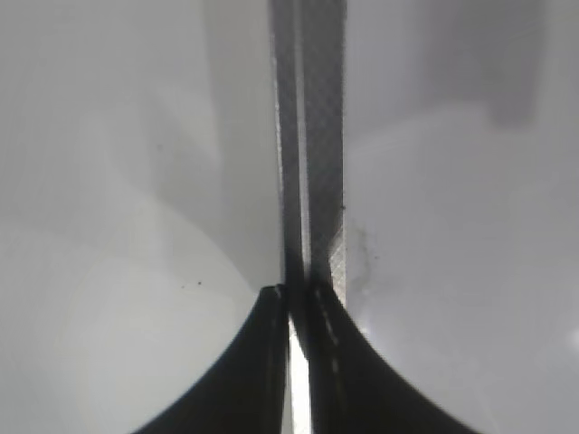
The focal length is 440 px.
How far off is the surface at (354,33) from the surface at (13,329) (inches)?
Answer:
6.7 inches.
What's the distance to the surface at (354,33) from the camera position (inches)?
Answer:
5.5 inches.
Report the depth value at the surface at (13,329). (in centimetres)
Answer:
17.8 centimetres.
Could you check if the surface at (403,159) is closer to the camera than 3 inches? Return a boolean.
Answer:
False
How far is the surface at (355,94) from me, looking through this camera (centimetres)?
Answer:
14.6 centimetres.
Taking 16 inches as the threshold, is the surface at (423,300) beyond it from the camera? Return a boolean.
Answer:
False
